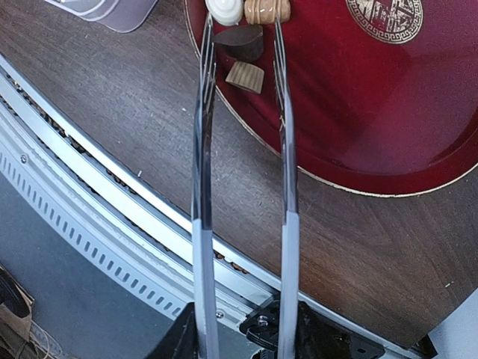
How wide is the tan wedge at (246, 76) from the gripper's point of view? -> 2.3 centimetres
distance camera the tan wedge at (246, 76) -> 15.8 centimetres
